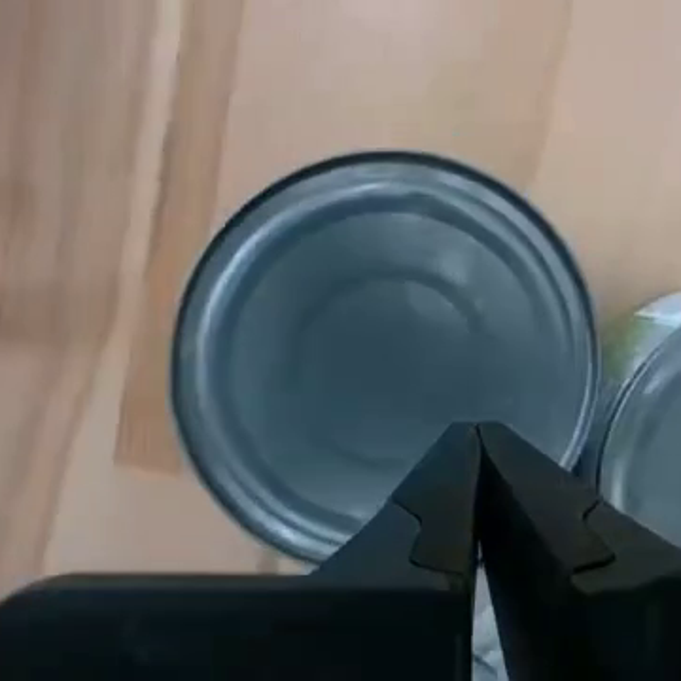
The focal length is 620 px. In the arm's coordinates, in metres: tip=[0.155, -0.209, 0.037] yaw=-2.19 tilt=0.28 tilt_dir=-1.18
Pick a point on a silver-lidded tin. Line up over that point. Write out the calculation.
Silver-lidded tin: pixel (386, 341)
Where the gripper would land: (437, 399)
Error right in the picture ≈ -0.015 m
Error up in the picture ≈ 0.018 m
Picture right, in the arm's axes = (cos(yaw), sin(yaw)) = (cos(-2.19), sin(-2.19)) = (-0.580, -0.814)
Picture up, in the arm's axes = (-sin(yaw), cos(yaw)) = (0.814, -0.580)
Move = error right × picture right + error up × picture up = -0.015 × (-0.580, -0.814) + 0.018 × (0.814, -0.580) = (0.023, 0.002) m
Goal = tip + move = (0.155, -0.209) + (0.023, 0.002) = (0.178, -0.207) m
Length of the move = √(0.023² + 0.002²) = 0.023 m
Already lined up (within 0.02 m)? 0.023 ≥ 0.02, so no
